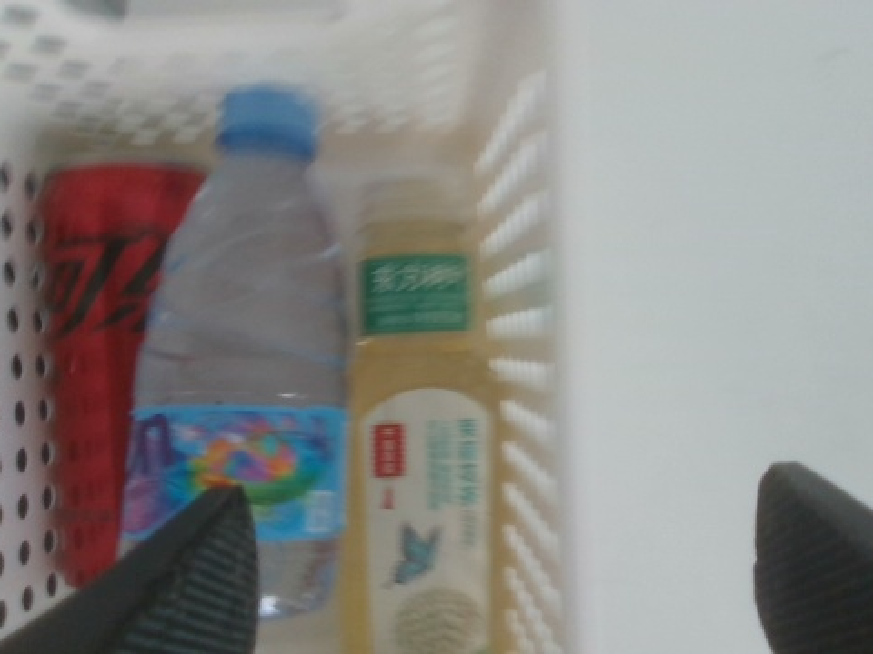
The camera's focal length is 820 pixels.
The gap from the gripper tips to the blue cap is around 17.5 cm.
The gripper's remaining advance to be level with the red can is 16.6 cm.
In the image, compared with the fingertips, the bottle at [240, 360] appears higher.
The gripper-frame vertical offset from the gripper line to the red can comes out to 1.4 cm up.
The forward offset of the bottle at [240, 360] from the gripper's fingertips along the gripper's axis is 10.6 cm.
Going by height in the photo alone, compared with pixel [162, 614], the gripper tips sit higher.
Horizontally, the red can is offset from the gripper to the left.
